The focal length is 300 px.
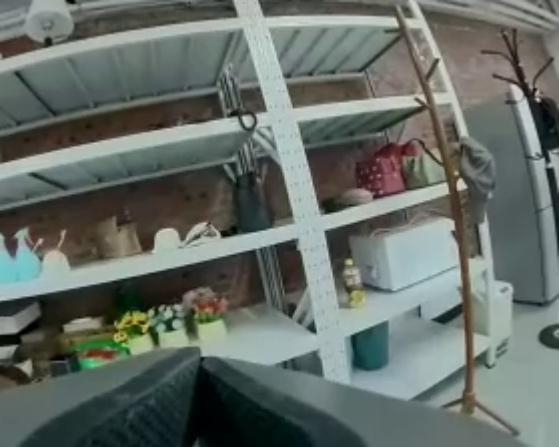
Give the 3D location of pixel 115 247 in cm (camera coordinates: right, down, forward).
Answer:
(-67.2, 10.7, 113.1)

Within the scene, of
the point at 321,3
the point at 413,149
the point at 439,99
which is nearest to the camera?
the point at 439,99

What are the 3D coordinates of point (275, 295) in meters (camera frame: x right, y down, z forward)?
(-0.016, 0.398, 1.675)

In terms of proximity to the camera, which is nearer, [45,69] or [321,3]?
[45,69]

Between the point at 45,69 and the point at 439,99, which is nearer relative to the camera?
the point at 45,69

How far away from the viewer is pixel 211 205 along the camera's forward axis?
1651 millimetres

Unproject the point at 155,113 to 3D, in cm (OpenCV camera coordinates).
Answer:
(-67.7, -62.2, 153.1)

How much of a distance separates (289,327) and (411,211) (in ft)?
4.103

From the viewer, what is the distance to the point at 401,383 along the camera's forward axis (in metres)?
1.362

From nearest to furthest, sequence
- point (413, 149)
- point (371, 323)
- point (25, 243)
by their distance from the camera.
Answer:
point (25, 243)
point (371, 323)
point (413, 149)

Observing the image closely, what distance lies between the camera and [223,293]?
5.473 feet

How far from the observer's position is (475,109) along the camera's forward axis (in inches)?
81.87

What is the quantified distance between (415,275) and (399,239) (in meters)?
0.194

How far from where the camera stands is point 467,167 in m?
0.995

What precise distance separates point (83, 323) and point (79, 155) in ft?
2.941

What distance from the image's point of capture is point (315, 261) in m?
1.128

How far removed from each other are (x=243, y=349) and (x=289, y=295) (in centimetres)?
66.1

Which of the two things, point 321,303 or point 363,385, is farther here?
point 363,385

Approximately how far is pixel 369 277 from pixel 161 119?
137.9 cm

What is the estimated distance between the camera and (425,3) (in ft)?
7.210

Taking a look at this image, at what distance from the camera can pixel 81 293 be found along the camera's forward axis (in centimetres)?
138.8

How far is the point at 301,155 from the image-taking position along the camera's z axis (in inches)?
44.38

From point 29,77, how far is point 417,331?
2.440 meters
